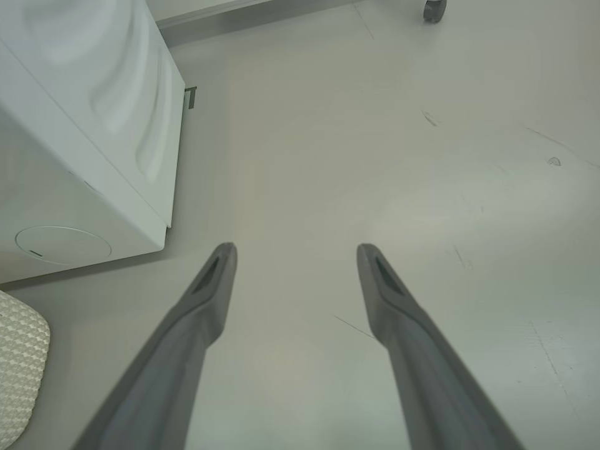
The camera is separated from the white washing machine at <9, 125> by 25.6 cm.
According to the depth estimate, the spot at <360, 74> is 71.6 cm from the camera.
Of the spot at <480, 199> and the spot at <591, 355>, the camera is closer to the spot at <591, 355>.
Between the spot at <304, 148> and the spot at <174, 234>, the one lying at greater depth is the spot at <304, 148>.
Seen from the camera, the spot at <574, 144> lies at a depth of 50.5 cm.
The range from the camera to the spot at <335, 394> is 34.0 cm.
